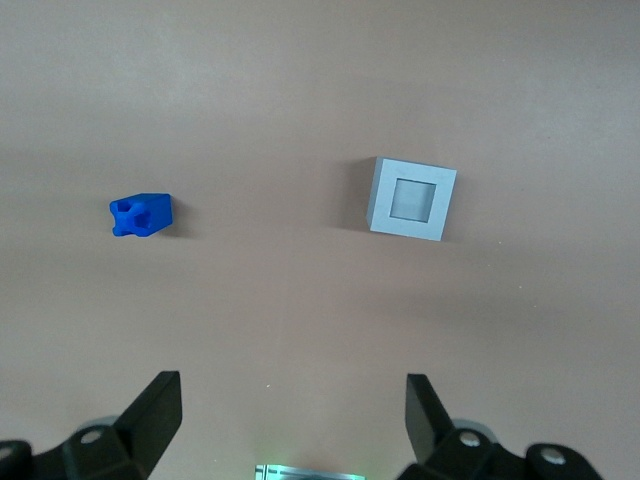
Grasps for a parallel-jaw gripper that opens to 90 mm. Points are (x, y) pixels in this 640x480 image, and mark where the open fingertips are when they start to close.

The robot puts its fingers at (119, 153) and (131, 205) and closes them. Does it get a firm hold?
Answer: No

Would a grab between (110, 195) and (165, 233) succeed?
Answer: Yes

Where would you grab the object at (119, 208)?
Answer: [[132, 189], [142, 240]]

